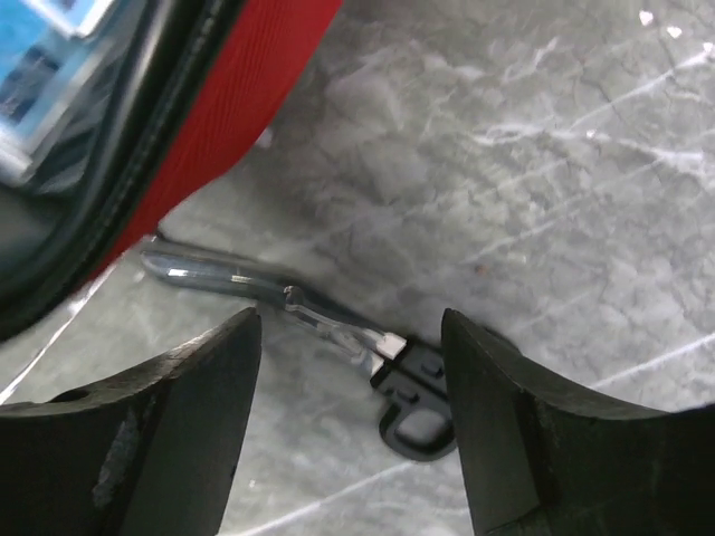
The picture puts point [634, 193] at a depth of 150mm.
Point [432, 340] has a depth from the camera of 163mm.
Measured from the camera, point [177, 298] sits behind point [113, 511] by 80mm.
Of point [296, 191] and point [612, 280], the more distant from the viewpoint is point [612, 280].
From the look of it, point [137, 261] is 142mm from the camera.
